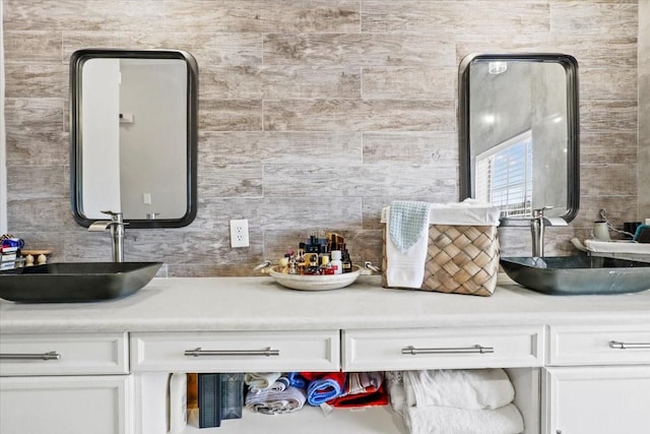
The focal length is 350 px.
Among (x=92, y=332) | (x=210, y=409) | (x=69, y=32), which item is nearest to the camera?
(x=92, y=332)

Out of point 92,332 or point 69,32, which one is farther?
point 69,32

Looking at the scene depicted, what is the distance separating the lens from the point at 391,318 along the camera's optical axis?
1.01 m

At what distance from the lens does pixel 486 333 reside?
1.03 meters

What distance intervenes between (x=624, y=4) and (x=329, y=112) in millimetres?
1474

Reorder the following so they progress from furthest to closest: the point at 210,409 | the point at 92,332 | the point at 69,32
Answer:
the point at 69,32
the point at 210,409
the point at 92,332

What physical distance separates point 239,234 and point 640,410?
4.96 feet

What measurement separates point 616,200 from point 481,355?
3.93 feet

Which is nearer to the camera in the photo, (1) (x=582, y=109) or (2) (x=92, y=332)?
(2) (x=92, y=332)

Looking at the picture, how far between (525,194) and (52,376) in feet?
6.24

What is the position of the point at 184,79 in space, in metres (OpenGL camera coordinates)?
(-0.63, 0.62, -1.57)

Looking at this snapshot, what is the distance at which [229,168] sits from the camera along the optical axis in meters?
1.59

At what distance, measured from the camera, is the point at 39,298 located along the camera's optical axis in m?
1.09

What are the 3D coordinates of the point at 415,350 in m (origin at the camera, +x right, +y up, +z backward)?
(0.26, -0.39, -1.02)

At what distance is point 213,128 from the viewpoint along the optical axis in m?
1.58

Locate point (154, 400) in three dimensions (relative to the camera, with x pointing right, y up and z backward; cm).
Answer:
(-52, -56, -106)

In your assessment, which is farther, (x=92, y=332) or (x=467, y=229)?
(x=467, y=229)

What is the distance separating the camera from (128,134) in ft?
5.12

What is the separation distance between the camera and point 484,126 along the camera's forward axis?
160 centimetres

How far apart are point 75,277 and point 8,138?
37.4 inches

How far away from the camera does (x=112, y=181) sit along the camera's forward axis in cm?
156

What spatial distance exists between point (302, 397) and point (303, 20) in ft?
5.16

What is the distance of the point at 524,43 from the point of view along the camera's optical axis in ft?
5.34
